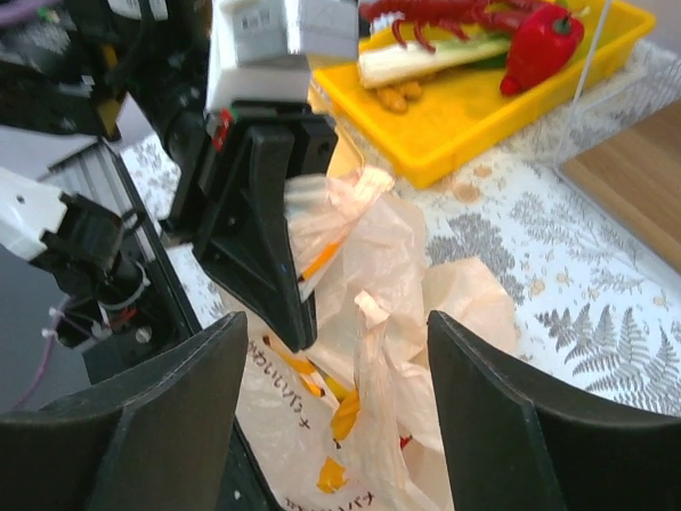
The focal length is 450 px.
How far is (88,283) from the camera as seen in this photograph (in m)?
0.460

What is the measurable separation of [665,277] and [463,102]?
0.331 meters

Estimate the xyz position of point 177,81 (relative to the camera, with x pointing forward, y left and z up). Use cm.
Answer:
(24.9, 9.0, 9.6)

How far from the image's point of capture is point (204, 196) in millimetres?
237

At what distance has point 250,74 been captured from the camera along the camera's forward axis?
0.203m

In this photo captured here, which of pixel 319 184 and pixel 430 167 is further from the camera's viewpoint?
pixel 430 167

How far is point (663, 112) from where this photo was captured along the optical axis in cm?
53.2

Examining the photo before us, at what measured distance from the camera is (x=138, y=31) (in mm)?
224

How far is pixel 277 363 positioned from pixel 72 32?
232mm

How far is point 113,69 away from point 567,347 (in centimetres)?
43.1

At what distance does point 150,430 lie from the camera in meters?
0.075

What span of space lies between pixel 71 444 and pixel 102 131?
0.865ft

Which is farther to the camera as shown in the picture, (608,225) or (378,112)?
(378,112)

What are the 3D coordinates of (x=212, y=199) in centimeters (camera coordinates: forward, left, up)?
(23.0, 6.5, 2.9)

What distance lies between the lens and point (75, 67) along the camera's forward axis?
25.0cm

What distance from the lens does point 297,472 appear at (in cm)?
30.5

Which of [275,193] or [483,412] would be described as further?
[275,193]

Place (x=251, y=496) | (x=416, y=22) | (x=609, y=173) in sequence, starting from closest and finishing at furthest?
(x=251, y=496), (x=609, y=173), (x=416, y=22)

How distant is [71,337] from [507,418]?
1.932ft

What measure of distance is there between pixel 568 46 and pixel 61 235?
0.569 metres

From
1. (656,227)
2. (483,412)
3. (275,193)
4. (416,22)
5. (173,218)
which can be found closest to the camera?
(483,412)

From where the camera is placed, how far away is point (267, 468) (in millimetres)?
322

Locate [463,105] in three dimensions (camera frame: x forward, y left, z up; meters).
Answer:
(0.613, -0.168, 0.204)
